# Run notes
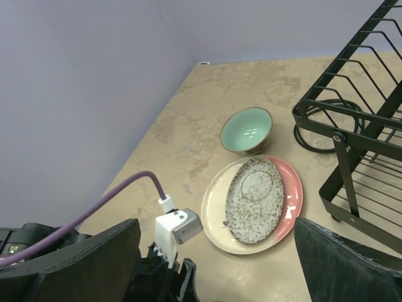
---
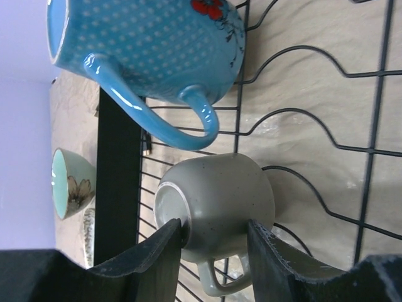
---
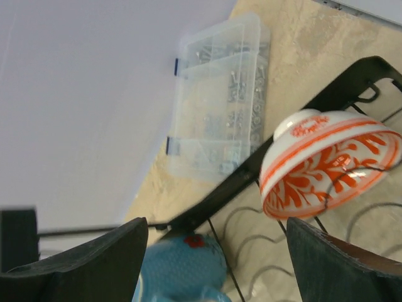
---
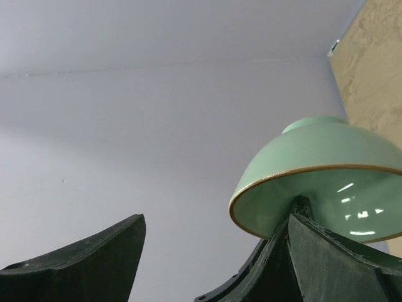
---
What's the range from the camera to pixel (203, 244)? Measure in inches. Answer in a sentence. Pixel (203, 244) sits about 23 in away.
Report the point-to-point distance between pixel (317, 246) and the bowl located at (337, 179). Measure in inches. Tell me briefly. Estimated: 5 in.
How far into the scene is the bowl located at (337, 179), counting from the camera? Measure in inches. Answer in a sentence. It's 8 in away.
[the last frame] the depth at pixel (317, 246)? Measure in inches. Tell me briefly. 4 in.
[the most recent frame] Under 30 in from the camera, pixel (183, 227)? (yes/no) Yes
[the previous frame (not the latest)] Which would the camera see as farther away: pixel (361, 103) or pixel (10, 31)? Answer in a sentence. That would be pixel (10, 31).
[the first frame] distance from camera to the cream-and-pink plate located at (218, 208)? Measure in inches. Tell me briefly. Close to 22 in.
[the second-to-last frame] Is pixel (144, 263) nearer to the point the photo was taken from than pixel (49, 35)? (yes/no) Yes
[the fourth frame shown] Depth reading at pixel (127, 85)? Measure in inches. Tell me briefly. 28 in or so.
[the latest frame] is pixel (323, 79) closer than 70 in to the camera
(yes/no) Yes
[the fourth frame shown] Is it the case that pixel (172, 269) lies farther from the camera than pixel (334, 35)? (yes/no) No
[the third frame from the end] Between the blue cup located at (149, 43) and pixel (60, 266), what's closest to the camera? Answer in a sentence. Pixel (60, 266) is nearer the lens.
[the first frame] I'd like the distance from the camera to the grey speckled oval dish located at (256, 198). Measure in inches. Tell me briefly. Approximately 20 in.
